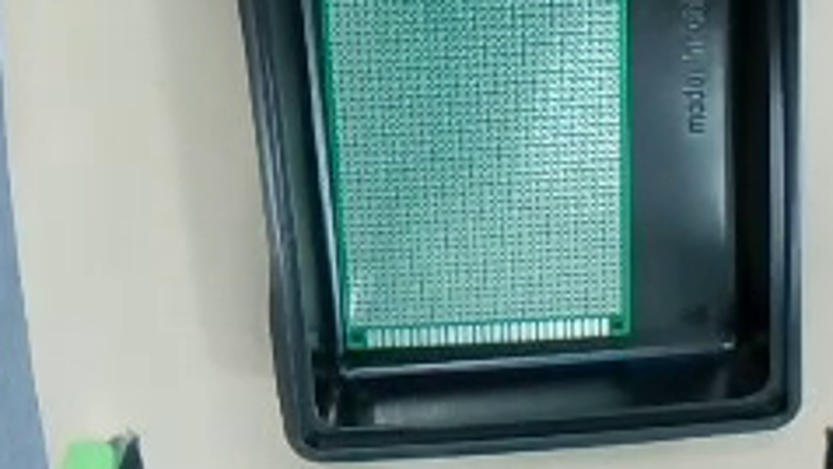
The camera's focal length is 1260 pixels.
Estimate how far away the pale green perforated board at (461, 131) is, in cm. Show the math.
Physical size: about 7.7 cm
Endpoints: (332, 137), (623, 125)
Apparent size = sqrt((623 - 332)^2 + (137 - 125)^2) = 291 px
Distance = focal length * physical size / apparent size = 1260 * 7.7 / 291 = 33.3 cm
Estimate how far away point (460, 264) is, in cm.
34.0
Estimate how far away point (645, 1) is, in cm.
32.5
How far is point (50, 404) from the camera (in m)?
0.348
